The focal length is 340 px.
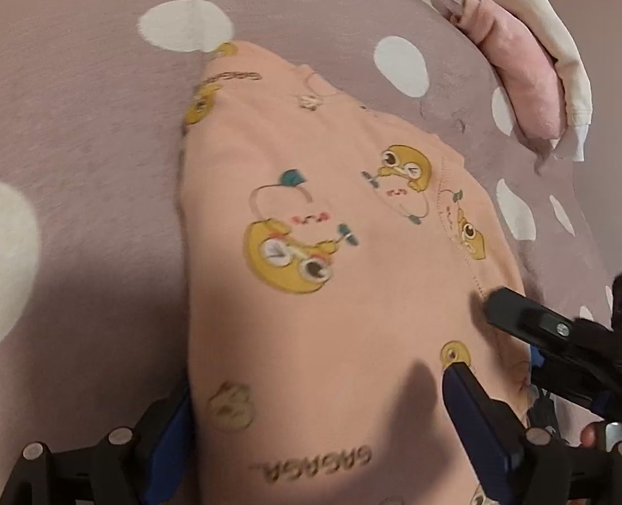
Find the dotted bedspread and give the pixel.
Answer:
(28, 136)

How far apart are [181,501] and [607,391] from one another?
0.799 ft

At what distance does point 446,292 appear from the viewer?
0.152m

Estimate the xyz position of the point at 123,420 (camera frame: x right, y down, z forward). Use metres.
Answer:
(-0.061, 0.052, 0.088)

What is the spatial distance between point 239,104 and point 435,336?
130 mm

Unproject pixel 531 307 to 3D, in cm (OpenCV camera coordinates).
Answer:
(10.1, 2.4, 13.2)

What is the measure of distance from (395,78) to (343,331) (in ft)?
0.845

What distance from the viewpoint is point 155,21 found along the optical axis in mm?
171

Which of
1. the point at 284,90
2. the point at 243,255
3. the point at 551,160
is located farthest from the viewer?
the point at 551,160

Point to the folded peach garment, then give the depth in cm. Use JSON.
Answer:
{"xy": [335, 303], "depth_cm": 11.9}

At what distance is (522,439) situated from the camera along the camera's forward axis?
0.065 m

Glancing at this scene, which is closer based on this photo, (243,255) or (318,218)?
(243,255)

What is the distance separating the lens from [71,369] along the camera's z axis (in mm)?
87

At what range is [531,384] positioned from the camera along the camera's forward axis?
0.189 meters

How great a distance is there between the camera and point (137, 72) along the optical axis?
0.497 ft

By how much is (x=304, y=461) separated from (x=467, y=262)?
0.136m

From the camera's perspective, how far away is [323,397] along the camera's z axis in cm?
10.1

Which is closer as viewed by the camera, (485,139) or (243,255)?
(243,255)

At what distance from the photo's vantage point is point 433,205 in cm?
18.8
